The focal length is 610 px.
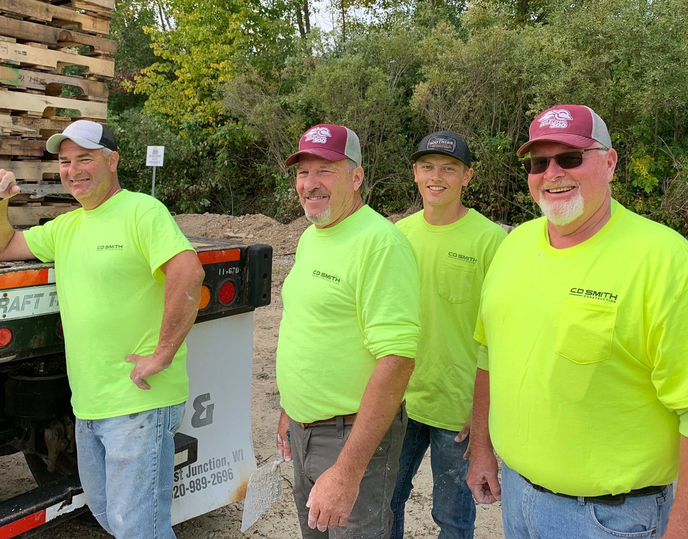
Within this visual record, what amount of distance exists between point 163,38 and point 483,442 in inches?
766

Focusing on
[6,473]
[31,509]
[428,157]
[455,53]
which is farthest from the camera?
[455,53]

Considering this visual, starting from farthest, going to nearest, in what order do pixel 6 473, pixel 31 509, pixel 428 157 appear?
pixel 6 473 → pixel 428 157 → pixel 31 509

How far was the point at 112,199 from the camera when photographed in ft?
8.14

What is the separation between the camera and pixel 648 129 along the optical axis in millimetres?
9453

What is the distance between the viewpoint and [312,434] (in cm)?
215

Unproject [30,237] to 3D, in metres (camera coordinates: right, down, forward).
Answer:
(-1.32, -0.13, 2.60)

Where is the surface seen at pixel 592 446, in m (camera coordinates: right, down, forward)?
(0.67, 0.48, 1.67)

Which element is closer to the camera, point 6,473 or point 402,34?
point 6,473

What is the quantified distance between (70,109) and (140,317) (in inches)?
93.8

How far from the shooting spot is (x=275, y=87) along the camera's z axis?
53.8 ft

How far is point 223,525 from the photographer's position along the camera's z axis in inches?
134

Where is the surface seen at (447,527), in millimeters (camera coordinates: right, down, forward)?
(452, 1127, 2682)

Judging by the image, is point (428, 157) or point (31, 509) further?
point (428, 157)

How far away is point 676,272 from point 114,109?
23339 millimetres

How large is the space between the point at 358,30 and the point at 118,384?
14.7 m

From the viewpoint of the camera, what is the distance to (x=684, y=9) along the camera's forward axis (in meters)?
8.56

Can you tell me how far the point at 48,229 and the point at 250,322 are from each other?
3.36 ft

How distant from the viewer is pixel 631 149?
9.73 metres

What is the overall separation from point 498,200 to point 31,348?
1024 centimetres

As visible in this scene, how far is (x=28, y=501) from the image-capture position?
95.3 inches

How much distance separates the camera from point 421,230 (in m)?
2.88

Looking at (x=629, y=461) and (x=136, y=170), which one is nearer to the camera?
(x=629, y=461)
